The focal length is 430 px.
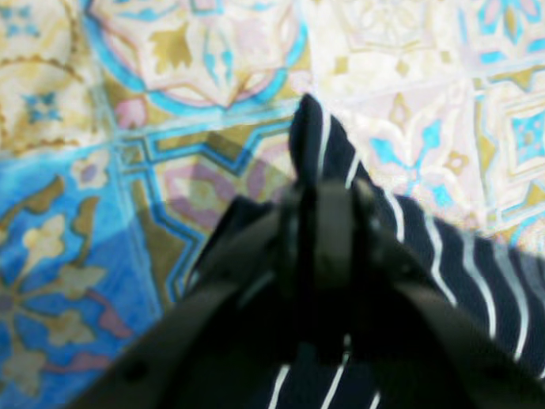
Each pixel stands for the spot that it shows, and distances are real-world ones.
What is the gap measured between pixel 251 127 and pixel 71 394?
12.3cm

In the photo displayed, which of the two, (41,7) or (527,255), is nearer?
(41,7)

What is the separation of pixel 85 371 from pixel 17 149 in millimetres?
82

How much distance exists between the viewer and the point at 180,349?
0.069 metres

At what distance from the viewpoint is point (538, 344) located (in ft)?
0.731

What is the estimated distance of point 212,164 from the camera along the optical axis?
18.2cm

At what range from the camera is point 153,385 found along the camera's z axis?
6.2cm

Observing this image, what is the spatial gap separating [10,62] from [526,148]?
9.96 inches

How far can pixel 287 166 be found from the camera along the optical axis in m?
0.193

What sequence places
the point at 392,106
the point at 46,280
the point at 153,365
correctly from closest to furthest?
the point at 153,365
the point at 46,280
the point at 392,106

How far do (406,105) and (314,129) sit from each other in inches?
2.13

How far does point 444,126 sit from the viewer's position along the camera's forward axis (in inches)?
8.74

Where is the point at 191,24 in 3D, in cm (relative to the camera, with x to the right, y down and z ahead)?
(-3.1, -7.1, 18.2)

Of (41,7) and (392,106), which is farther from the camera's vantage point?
(392,106)

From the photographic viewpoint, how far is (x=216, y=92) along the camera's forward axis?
0.184m

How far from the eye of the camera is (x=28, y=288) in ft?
0.523

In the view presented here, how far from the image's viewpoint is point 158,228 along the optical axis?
175 mm

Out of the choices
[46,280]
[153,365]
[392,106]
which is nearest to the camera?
[153,365]

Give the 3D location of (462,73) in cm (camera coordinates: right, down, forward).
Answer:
(10.3, -7.1, 22.7)

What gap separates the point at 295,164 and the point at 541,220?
6.49 inches

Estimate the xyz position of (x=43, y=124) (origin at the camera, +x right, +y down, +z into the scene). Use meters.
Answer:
(-0.079, -0.027, 0.164)

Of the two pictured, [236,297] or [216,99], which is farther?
[216,99]
